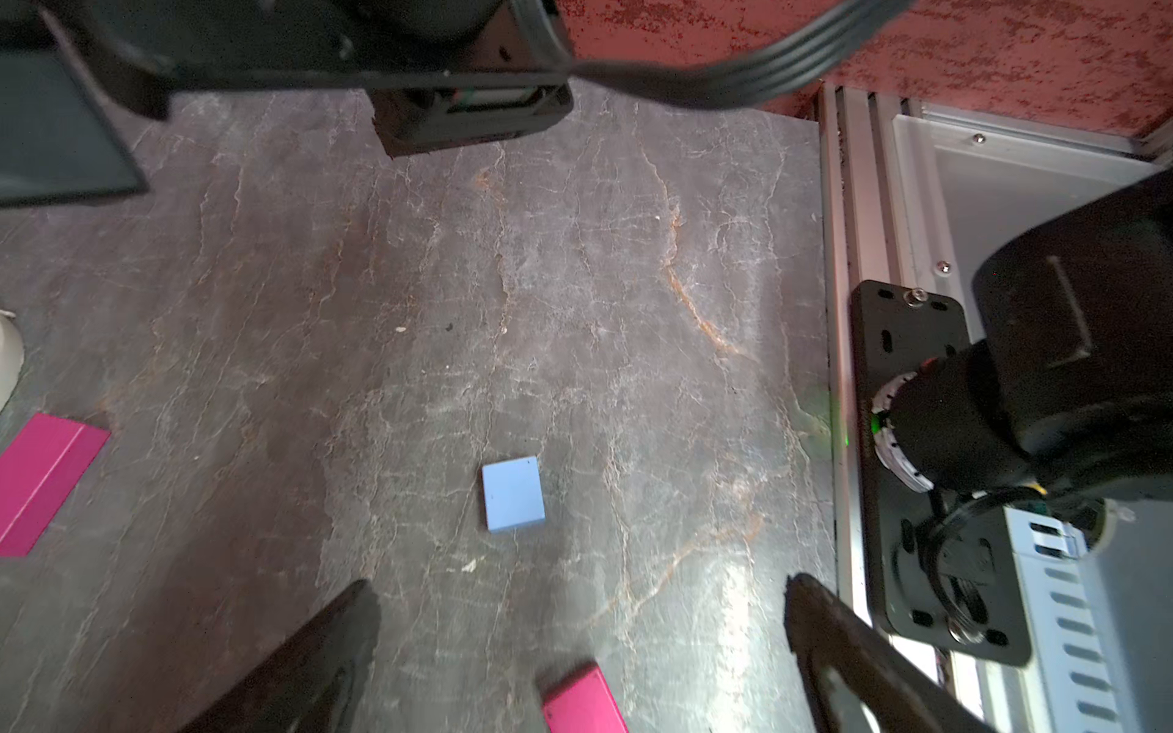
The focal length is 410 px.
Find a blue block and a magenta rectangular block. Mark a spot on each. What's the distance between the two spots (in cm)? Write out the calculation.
Blue block: at (515, 507), depth: about 20.6 cm
Magenta rectangular block: at (580, 708), depth: about 17.3 cm
Offset in the image plane: about 7.6 cm
Depth offset = 20.6 - 17.3 = 3.3 cm
Distance = sqrt(offset in the image plane^2 + depth offset^2) = sqrt(7.6^2 + 3.3^2) = 8.3 cm
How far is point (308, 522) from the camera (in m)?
0.211
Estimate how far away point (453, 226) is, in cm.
29.4
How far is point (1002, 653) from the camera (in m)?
0.195
